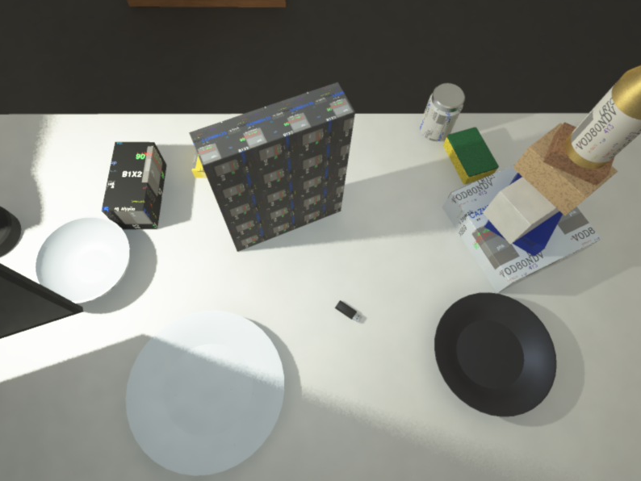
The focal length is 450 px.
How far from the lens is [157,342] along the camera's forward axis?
27.74 inches

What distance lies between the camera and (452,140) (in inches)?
33.23

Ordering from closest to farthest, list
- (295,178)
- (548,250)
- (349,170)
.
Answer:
1. (295,178)
2. (548,250)
3. (349,170)

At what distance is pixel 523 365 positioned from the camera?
2.354ft

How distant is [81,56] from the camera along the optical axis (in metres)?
1.952

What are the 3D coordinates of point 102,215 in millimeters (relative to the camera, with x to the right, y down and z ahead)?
(-390, -46, 806)

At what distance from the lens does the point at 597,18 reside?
83.27 inches

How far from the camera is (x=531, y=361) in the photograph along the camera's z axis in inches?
28.22

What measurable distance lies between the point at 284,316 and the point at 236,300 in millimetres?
86

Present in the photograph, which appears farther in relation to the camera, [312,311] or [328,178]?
[312,311]

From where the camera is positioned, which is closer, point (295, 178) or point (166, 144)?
point (295, 178)

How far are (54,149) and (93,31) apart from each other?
1.476 meters

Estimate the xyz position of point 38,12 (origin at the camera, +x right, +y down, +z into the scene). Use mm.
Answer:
(-1284, -1039, 2046)

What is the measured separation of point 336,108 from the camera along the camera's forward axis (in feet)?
1.847

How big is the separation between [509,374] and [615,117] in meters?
0.410

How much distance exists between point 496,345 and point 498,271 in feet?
0.390

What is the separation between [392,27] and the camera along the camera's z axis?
206.3 cm
